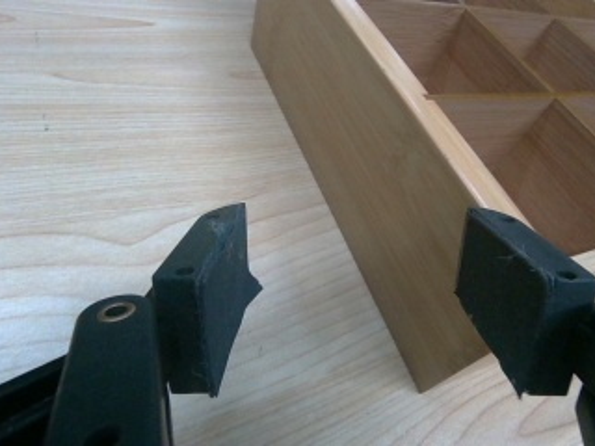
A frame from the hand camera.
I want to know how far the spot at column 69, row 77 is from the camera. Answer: Approx. 8.3 inches.
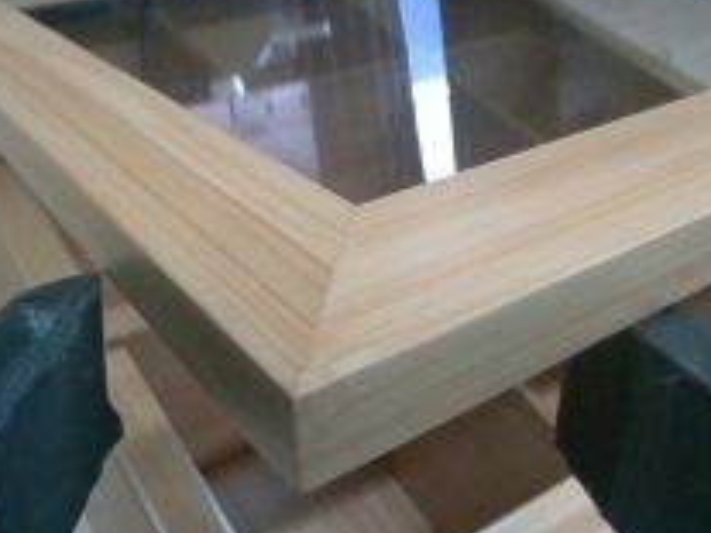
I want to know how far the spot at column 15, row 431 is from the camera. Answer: Approx. 2.7 inches.
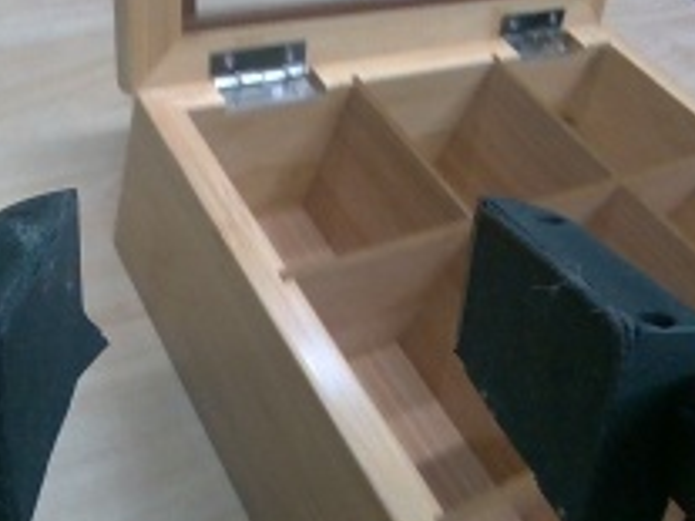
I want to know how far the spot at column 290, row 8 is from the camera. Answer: Approx. 9.8 inches.
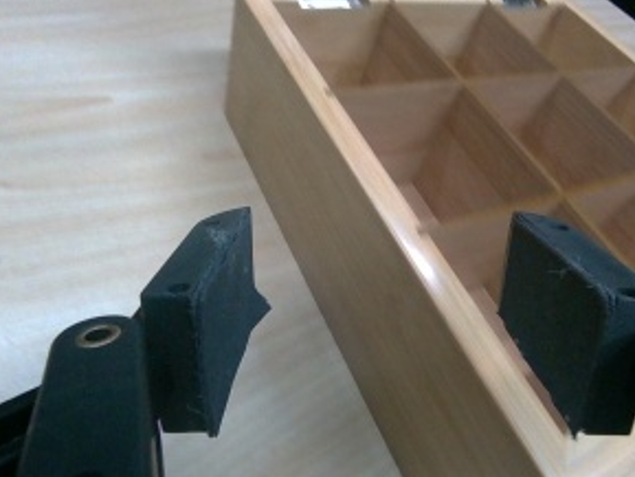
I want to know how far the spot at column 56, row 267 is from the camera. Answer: Approx. 7.7 inches.
